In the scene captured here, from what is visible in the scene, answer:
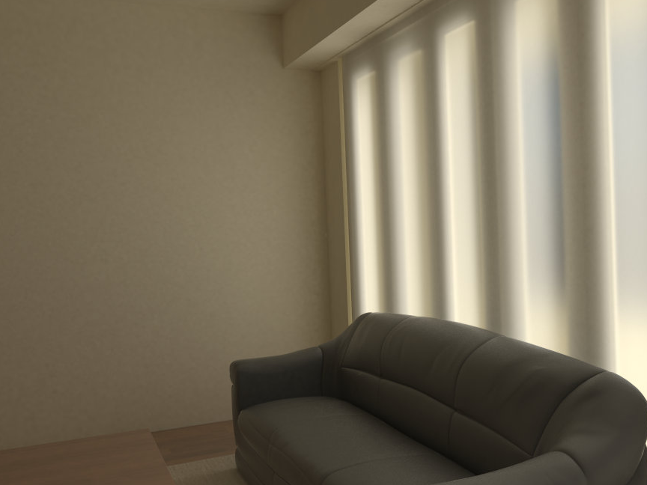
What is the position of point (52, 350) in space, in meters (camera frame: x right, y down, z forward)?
(-1.81, 0.72, 4.44)

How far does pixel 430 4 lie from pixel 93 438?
277 centimetres

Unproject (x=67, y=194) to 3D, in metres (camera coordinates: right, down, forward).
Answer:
(-1.72, -0.32, 4.47)

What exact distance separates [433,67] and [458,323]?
141 centimetres

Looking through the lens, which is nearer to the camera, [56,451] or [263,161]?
[56,451]

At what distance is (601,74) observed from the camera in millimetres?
2491

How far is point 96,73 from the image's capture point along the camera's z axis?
14.8ft

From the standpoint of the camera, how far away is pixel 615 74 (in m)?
2.43

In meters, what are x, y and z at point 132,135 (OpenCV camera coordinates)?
(-1.32, -0.74, 4.62)

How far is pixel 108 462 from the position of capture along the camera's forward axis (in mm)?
2718

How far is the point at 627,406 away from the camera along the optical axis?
7.04 feet

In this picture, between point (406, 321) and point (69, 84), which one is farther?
point (69, 84)

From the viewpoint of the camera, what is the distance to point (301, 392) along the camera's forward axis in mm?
3873

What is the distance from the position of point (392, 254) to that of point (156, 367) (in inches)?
74.3

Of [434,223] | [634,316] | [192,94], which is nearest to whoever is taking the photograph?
[634,316]

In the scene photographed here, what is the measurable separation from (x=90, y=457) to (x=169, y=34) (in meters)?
3.06

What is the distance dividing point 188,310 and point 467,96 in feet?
8.37

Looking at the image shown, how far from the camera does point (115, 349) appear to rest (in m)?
4.59

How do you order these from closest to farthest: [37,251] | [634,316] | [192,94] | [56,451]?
1. [634,316]
2. [56,451]
3. [37,251]
4. [192,94]

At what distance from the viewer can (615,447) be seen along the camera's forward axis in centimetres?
206

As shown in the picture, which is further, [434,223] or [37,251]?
[37,251]

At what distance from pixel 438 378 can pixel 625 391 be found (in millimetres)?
857

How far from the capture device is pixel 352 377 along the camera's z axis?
3.69 metres
